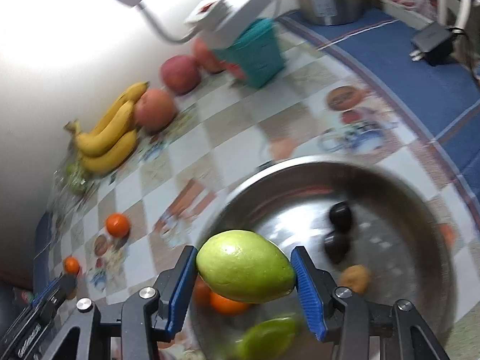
Let me know whether the smooth green guava exceeds 30 mm in width. Write 1 for yes and 0 for no.

1

